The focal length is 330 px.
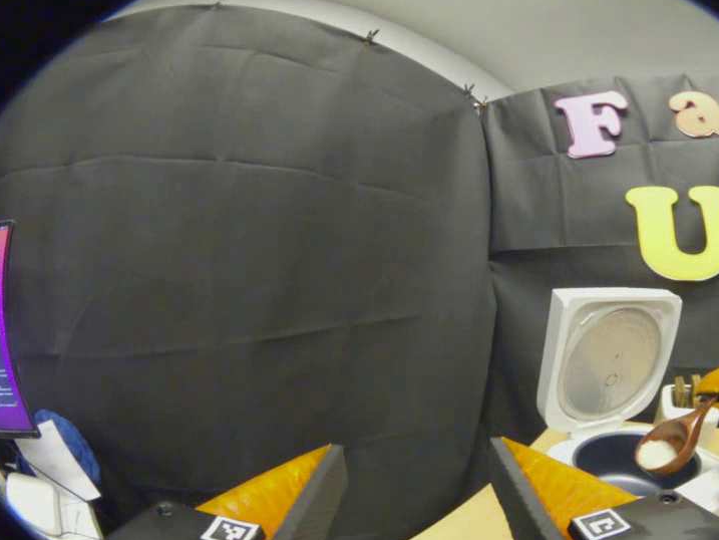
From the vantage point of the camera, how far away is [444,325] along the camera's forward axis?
97.9 centimetres

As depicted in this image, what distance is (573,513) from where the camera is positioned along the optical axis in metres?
0.054

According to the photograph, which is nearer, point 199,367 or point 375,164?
point 199,367

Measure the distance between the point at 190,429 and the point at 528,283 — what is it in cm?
112.3

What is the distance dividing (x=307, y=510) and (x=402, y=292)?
32.54 inches

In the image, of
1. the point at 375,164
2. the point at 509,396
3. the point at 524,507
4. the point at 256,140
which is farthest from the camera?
the point at 509,396

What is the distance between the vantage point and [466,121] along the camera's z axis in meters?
1.251

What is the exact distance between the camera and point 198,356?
0.559 meters

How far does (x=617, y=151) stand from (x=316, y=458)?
1259 millimetres

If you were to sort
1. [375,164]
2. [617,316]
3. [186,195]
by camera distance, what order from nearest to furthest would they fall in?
[617,316], [186,195], [375,164]

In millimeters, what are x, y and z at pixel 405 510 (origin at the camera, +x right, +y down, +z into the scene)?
(123, 924, 794)

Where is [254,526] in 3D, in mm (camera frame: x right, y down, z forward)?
(-37, 85, 63)

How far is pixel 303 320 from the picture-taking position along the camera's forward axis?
0.707 metres

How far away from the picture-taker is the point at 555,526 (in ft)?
0.164

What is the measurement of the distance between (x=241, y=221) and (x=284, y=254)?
12.7 centimetres

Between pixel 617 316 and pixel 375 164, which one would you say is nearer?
pixel 617 316

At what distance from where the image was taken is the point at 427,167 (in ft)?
3.372

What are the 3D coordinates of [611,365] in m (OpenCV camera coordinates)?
(0.390, 0.161, 0.365)

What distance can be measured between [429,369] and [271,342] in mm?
515

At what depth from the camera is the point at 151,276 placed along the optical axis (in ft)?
1.704

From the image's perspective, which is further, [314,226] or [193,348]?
[314,226]

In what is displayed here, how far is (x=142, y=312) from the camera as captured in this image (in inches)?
19.80

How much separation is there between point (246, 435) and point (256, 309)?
0.314m
